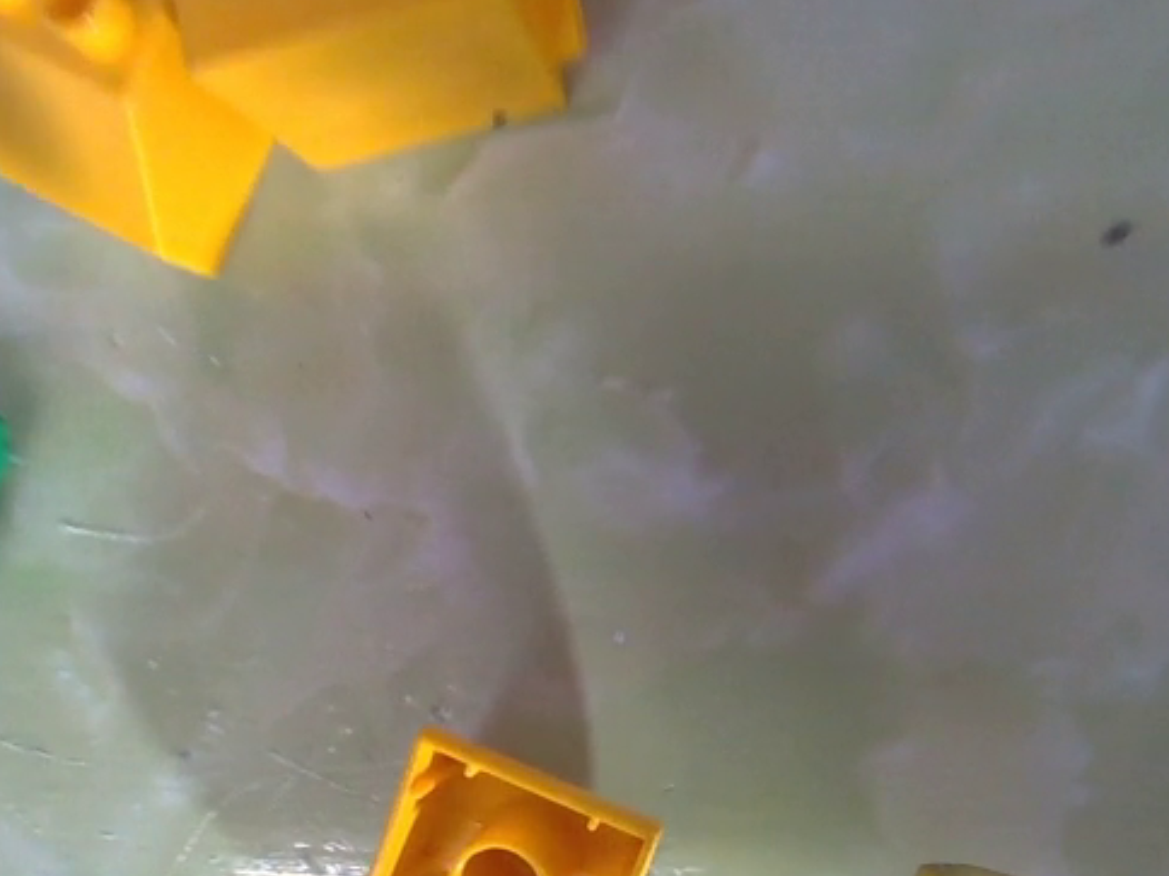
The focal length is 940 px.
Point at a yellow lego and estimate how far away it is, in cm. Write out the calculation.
Pixel: (358, 66)
Edge pixels: (192, 69), (563, 69)
Size in pixels = 563 - 192 = 371 px
True size ≈ 4.5 cm
Distance from the camera = focal length * true size / size in pixels = 940 * 4.5 / 371 = 11.4 cm
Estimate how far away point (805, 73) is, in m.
0.124
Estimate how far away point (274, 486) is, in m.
0.142
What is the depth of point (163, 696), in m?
0.147
